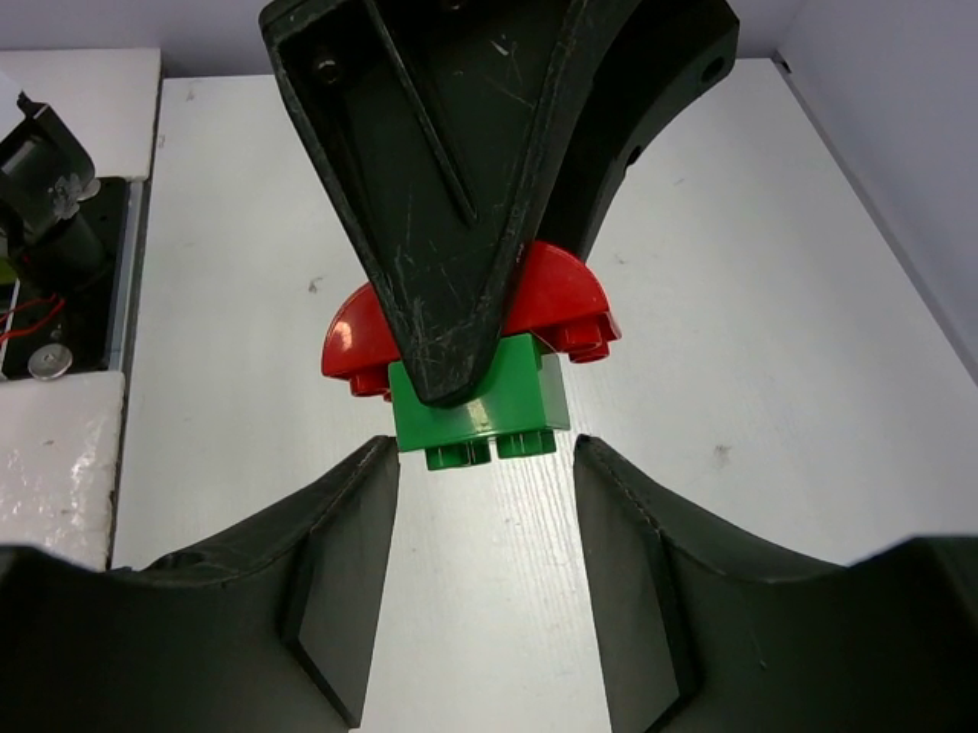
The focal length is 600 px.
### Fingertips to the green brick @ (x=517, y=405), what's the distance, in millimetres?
~36 mm

